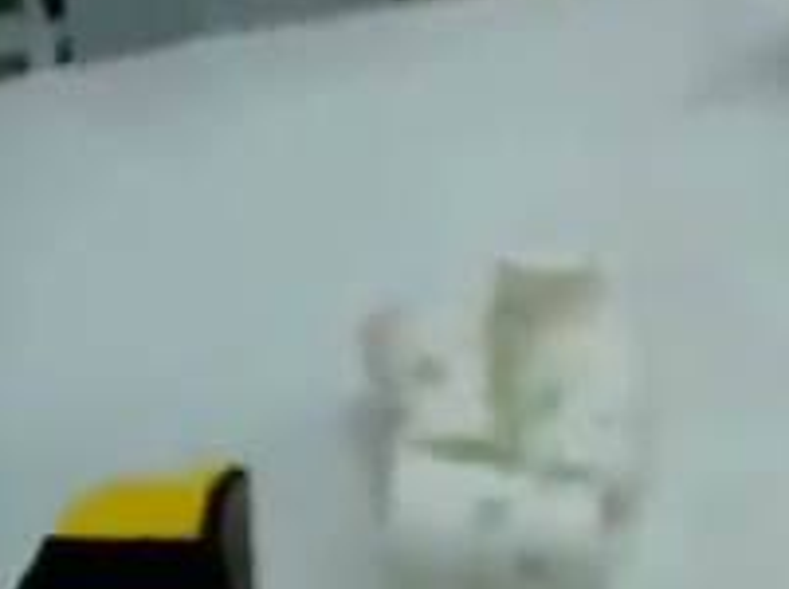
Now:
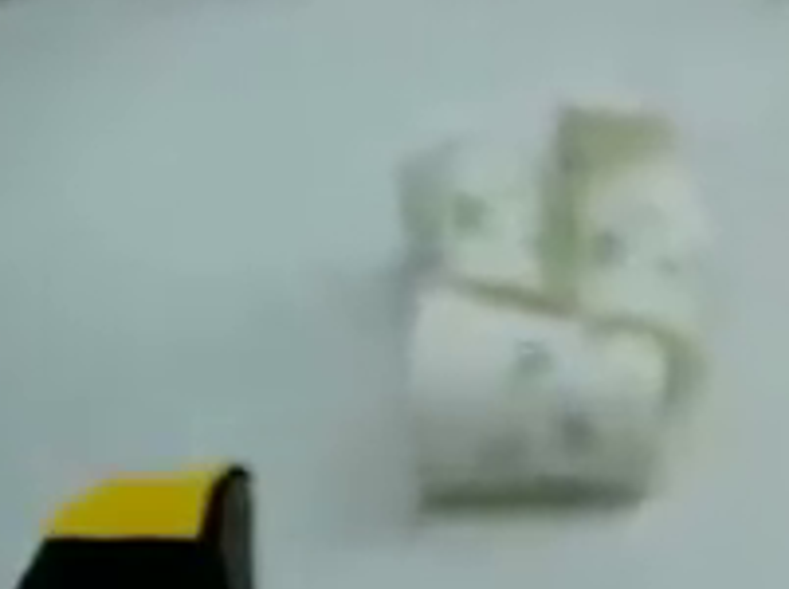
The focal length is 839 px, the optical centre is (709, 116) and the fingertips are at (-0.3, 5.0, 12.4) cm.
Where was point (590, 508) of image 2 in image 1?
out of view
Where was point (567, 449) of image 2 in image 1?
[524, 580]
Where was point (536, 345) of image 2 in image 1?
[492, 498]
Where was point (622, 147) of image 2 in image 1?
[559, 302]
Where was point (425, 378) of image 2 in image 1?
[398, 528]
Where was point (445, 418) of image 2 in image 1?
[417, 558]
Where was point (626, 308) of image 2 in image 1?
[568, 456]
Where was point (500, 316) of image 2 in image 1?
[460, 468]
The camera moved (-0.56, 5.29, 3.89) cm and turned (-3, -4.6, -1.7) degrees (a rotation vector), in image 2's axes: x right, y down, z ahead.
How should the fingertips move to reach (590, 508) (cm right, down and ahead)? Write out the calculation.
In image 1: out of view, so can't triangulate
Depth ~ 27.2 cm
Right of the camera ~ -4.2 cm
Down from the camera ~ 13.9 cm
From the fingertips = (right, down, depth) - fingertips = (-4.2, 13.9, 27.2) - (-0.3, 5.0, 12.4) = (-3.9, 8.9, 14.8) cm
If I closed now, would that point be between the fingertips? no
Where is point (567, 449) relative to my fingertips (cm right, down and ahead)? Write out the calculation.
In image 1: (524, 580)
Lens distortion: too large to triangulate
Depth ~ 25.5 cm
Right of the camera ~ -4.6 cm
Down from the camera ~ 10.9 cm
From the fingertips = (right, down, depth) - fingertips = (-4.6, 10.9, 25.5) - (-0.3, 5.0, 12.4) = (-4.3, 5.9, 13.1) cm
If I closed now, would that point be between the fingertips? no
